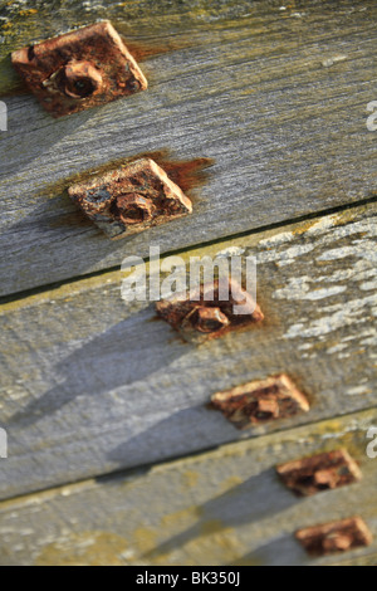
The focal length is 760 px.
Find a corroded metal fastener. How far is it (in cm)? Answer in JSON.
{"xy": [79, 69], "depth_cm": 36.2}
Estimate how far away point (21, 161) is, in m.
0.40
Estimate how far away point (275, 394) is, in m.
0.50
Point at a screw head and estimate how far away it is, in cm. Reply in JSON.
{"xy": [79, 79], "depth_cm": 36.5}
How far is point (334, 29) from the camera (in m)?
0.37
